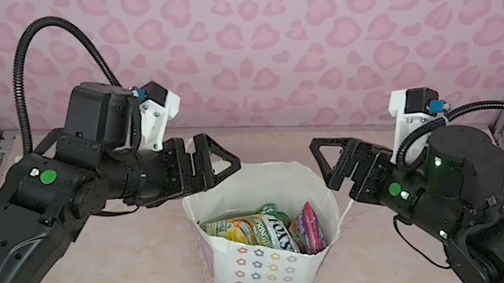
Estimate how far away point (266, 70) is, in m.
1.15
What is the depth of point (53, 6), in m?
1.02
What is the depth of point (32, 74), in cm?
114.0
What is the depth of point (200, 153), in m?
0.61
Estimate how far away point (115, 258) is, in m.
1.03
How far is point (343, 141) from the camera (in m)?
0.62
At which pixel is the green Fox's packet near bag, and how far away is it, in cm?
(258, 227), 84.3 cm
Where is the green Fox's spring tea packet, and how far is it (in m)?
(272, 226), 0.842 m
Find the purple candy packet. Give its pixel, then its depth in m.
(308, 235), 0.795 m
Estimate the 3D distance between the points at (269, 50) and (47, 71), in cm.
47.0
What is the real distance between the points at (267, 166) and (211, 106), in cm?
43.7
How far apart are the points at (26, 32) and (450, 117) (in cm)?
46.6
